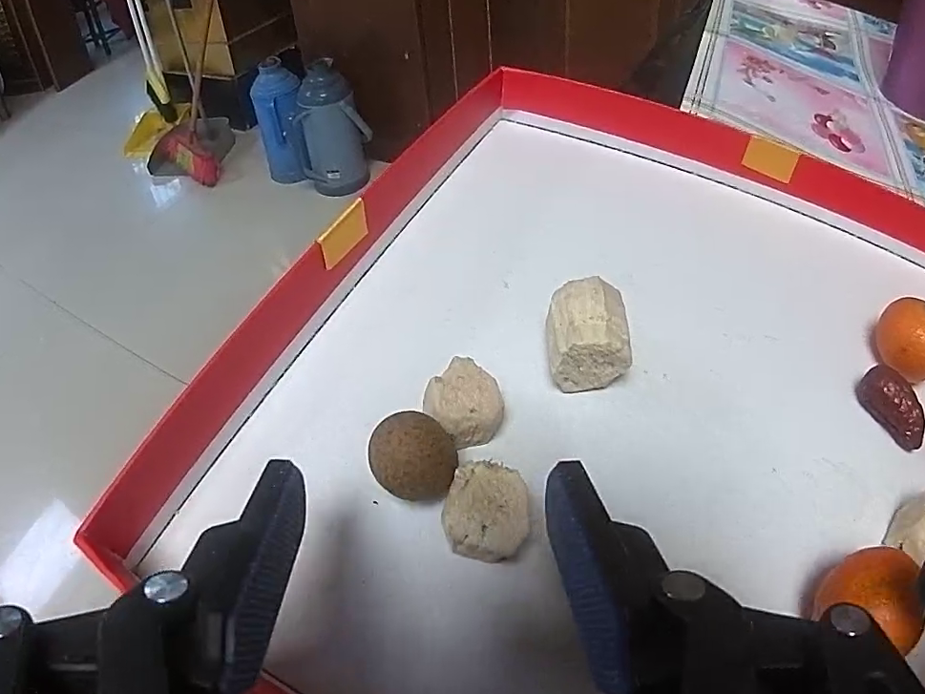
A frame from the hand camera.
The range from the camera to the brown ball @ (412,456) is 6 in.
